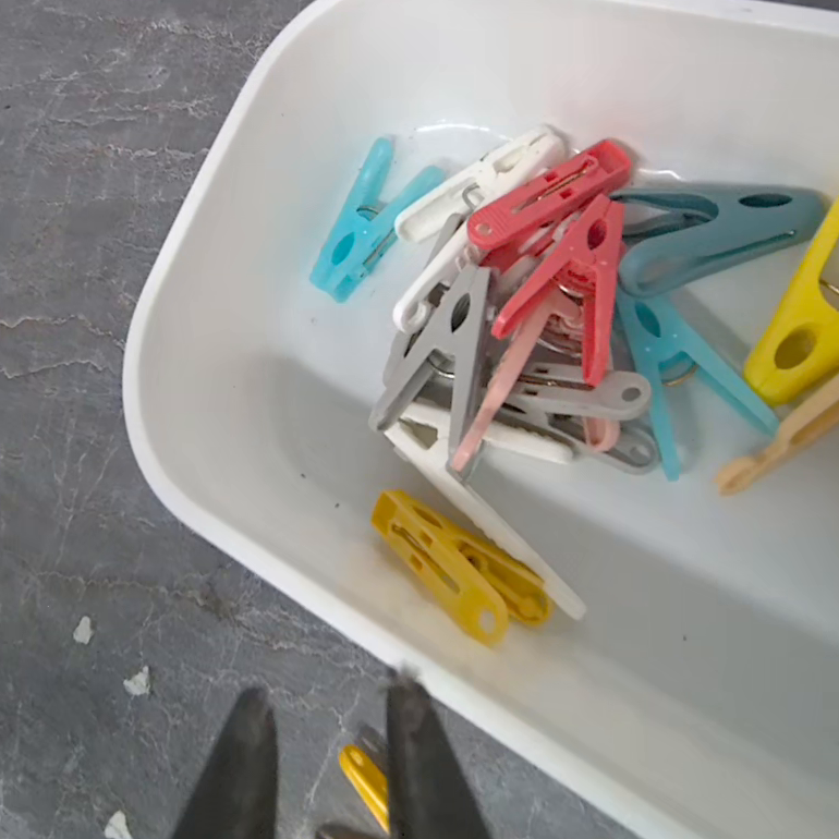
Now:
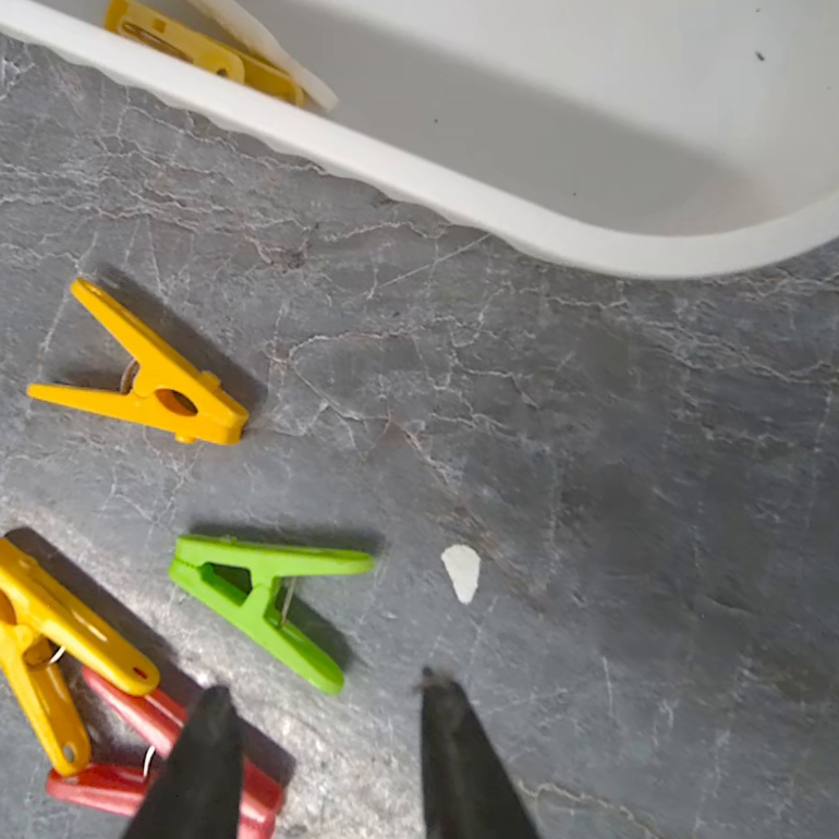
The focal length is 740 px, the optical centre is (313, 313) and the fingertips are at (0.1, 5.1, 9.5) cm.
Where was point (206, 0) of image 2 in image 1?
[463, 501]
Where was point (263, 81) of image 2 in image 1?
[512, 587]
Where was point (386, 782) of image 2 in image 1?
out of view
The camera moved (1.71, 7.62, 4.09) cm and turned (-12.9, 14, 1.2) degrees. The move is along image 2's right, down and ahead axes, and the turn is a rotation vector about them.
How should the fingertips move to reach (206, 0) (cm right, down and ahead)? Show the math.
Same point in image 1: (463, 501)
Lens distortion: small, but non-square pixels can throw off triangulation
Depth by eye ~ 18.7 cm
Right of the camera ~ -2.7 cm
Down from the camera ~ -7.4 cm
From the fingertips = (right, down, depth) - fingertips = (-2.7, -7.4, 18.7) - (0.1, 5.1, 9.5) = (-2.8, -12.5, 9.2) cm
Between the fingers? no
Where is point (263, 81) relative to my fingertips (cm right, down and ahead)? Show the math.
Same point in image 1: (512, 587)
Lens distortion: small, but non-square pixels can throw off triangulation
Depth by eye ~ 18.7 cm
Right of the camera ~ -1.3 cm
Down from the camera ~ -5.5 cm
From the fingertips = (right, down, depth) - fingertips = (-1.3, -5.5, 18.7) - (0.1, 5.1, 9.5) = (-1.4, -10.6, 9.2) cm
Between the fingers? no
